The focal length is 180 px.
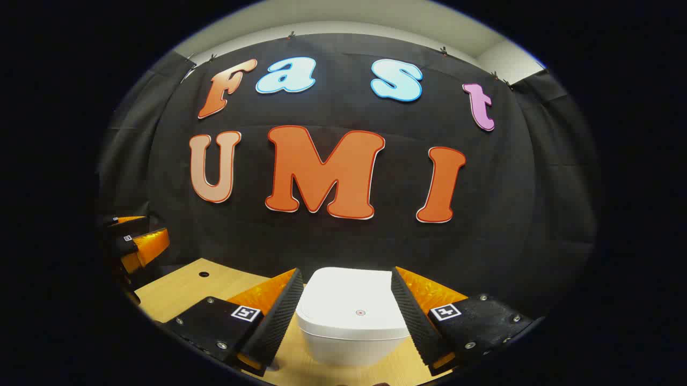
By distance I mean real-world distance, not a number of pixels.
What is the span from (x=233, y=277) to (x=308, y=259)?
1.163 ft

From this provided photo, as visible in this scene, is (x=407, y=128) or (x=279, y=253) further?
(x=279, y=253)

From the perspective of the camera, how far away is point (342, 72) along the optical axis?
1.337 ft

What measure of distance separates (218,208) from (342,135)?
1.706 ft

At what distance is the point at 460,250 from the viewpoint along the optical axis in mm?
549

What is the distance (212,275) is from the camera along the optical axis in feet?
1.543

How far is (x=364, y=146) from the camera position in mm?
455

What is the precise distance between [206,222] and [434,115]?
0.947 metres

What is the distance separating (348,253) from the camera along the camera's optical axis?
0.540 m

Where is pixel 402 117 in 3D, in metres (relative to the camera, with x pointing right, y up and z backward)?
(0.173, 0.273, -0.442)

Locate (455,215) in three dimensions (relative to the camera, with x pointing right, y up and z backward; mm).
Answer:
(391, -71, -517)

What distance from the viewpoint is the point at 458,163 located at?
473mm

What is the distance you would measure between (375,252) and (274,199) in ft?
1.238

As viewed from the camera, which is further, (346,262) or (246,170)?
(346,262)

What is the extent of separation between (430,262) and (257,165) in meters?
0.717

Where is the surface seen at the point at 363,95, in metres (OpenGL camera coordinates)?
(0.056, 0.347, -0.427)

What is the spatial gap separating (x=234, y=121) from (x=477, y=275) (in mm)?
1244

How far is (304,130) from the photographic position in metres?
0.443

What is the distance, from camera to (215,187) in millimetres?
488

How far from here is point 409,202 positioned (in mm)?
503
